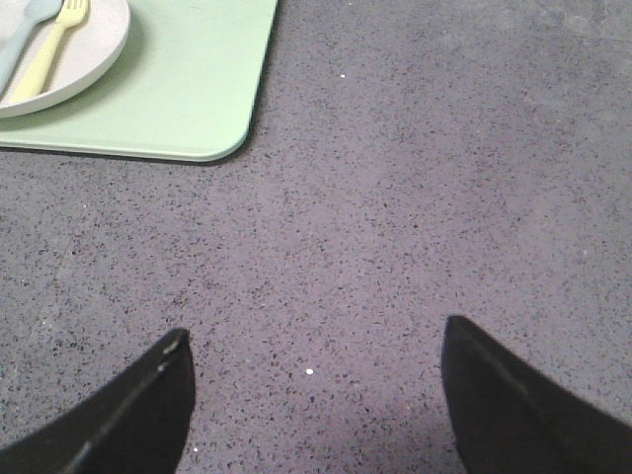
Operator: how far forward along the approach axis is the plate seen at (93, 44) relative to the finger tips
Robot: 37.8 centimetres.
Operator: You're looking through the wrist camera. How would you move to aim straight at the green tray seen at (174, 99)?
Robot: Left 12.2 centimetres, up 2.6 centimetres.
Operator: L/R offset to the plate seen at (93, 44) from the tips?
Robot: Left 20.7 centimetres.
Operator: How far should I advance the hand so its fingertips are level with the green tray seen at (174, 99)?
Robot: 32.2 centimetres.
